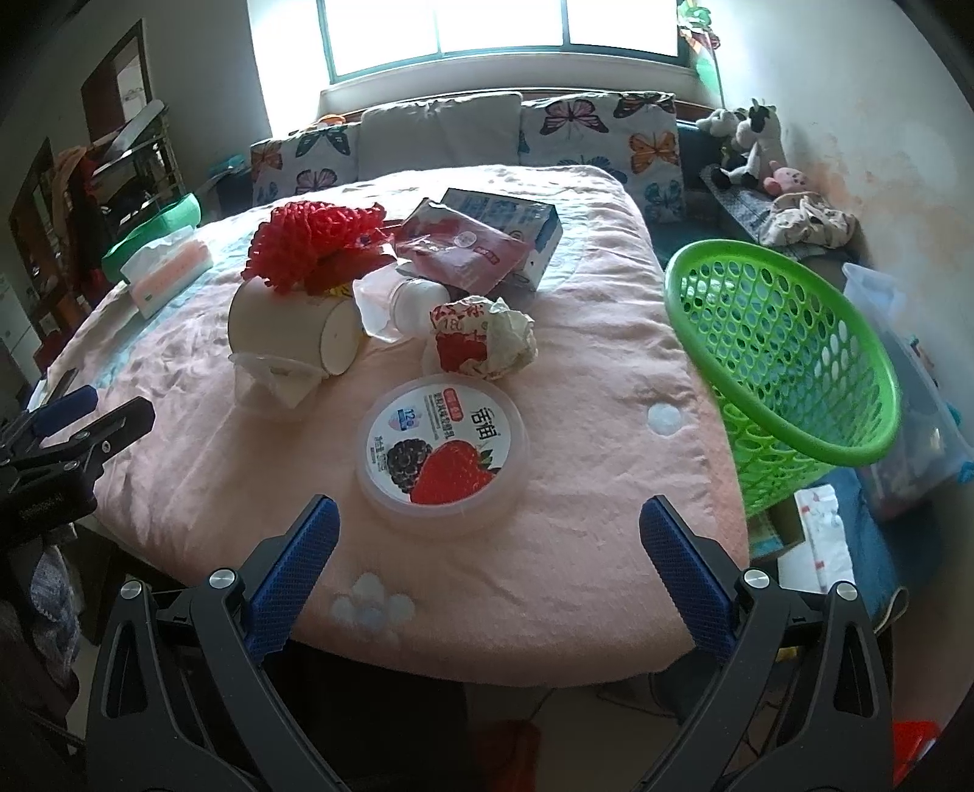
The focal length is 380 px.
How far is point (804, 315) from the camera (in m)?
0.31
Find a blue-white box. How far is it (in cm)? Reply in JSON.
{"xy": [517, 222], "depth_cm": 27.1}
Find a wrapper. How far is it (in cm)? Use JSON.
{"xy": [480, 339], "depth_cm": 20.1}
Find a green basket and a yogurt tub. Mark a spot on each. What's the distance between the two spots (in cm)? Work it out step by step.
Green basket: pixel (785, 365), depth ≈ 35.8 cm
Yogurt tub: pixel (441, 454), depth ≈ 17.8 cm
Difference in the image plane ≈ 39.4 cm
Depth difference = 35.8 - 17.8 = 18.0 cm
Straight-line distance = √(difference in the image plane² + depth difference²) = √(39.4² + 18.0²) = 43.3 cm
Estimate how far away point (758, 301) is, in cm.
34.6
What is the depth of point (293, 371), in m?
0.21
